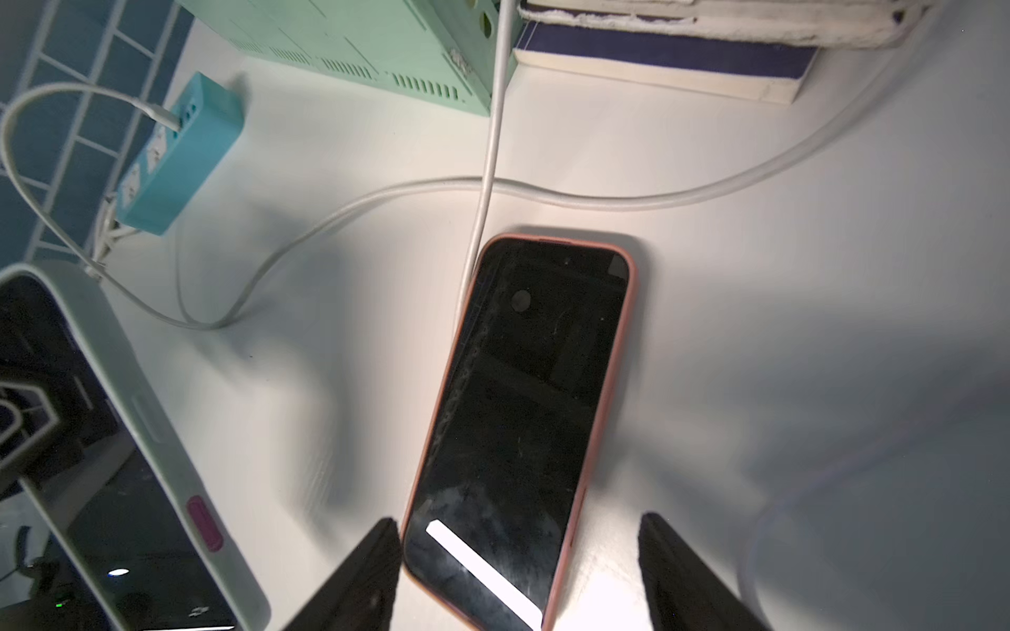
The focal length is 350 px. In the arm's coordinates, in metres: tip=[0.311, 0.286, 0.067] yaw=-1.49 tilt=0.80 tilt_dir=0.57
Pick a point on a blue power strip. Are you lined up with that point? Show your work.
Blue power strip: at (180, 156)
Going straight down, the gripper lands at: (559, 493)
Error right in the image ~ -0.339 m
Error up in the image ~ 0.230 m
Image right, in the arm's axes = (cos(yaw), sin(yaw)) = (cos(-1.49), sin(-1.49)) = (0.081, -0.997)
Image up, in the arm's axes = (-sin(yaw), cos(yaw)) = (0.997, 0.081)
Move = error right * image right + error up * image up = -0.339 * (0.081, -0.997) + 0.230 * (0.997, 0.081) = (0.202, 0.357) m
Target = tip + move = (0.311, 0.286) + (0.202, 0.357) = (0.513, 0.643) m
Distance to move = sqrt(0.202**2 + 0.357**2) = 0.410 m
Lined up (within 0.02 m)? 0.410 >= 0.02, so no
